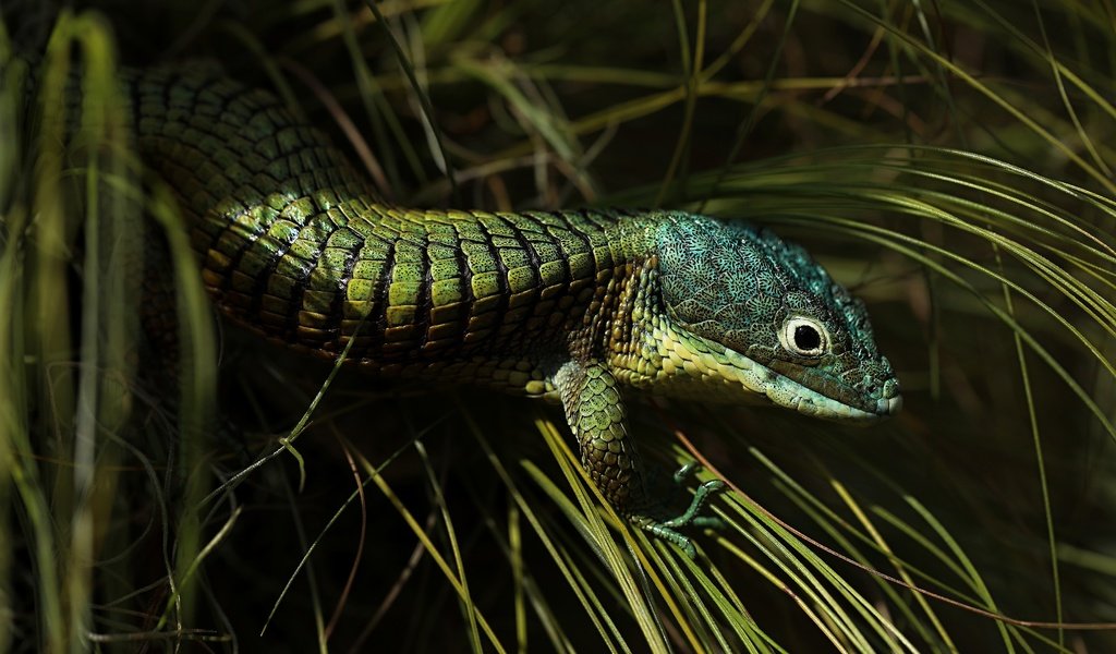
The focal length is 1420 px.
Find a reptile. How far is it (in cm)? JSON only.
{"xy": [502, 282], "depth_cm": 13.7}
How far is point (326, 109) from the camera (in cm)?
17.7
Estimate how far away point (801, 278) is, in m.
0.143
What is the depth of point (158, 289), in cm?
14.3
